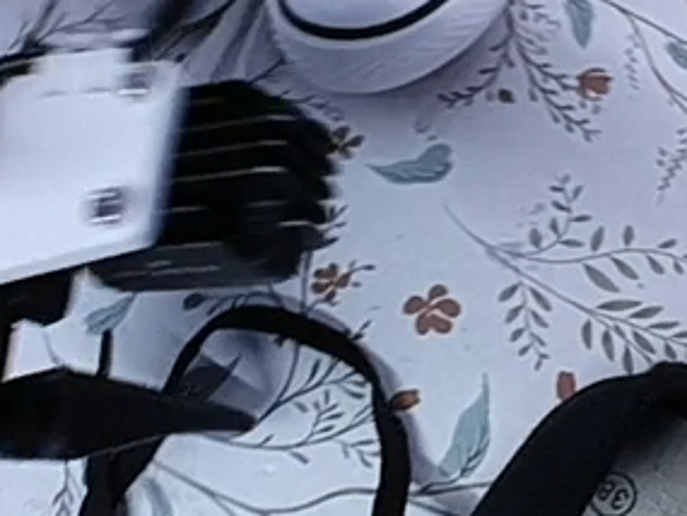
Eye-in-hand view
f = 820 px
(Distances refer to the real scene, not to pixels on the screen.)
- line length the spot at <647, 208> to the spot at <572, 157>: 1.2 inches
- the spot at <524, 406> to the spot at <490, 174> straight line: 3.0 inches
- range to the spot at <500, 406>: 9.4 inches
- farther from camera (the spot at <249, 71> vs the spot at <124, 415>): The spot at <249, 71>
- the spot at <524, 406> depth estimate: 9.4 inches
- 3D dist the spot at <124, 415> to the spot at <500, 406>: 4.3 inches
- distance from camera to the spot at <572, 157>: 10.1 inches
